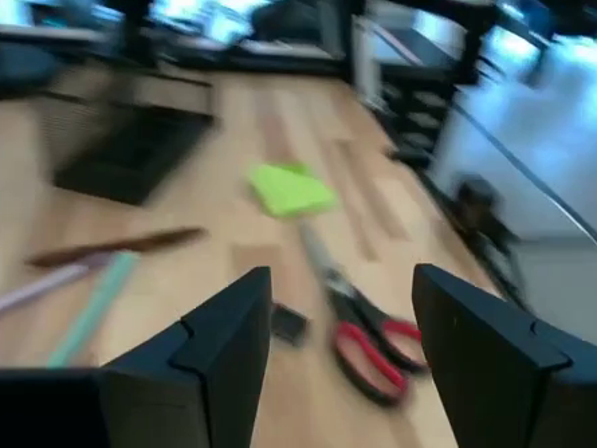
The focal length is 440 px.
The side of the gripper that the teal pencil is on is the left.
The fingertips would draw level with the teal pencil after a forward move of 22.1 centimeters.
